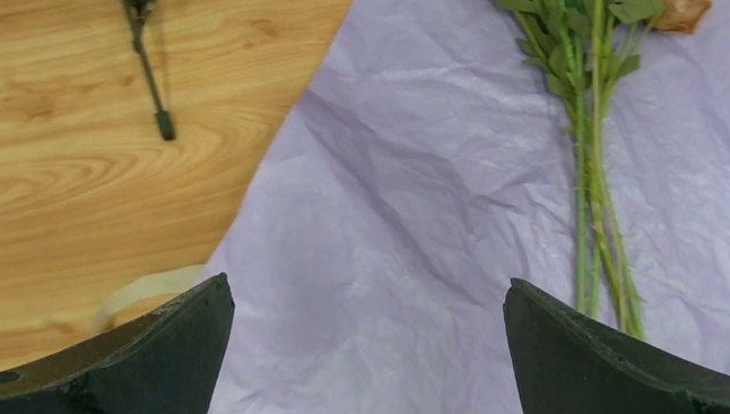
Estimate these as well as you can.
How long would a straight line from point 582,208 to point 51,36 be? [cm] 43.0 cm
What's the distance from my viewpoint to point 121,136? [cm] 37.3 cm
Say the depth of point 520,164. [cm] 37.1 cm
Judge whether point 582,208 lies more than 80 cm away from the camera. no
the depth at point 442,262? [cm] 32.6 cm
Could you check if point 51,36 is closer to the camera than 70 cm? yes
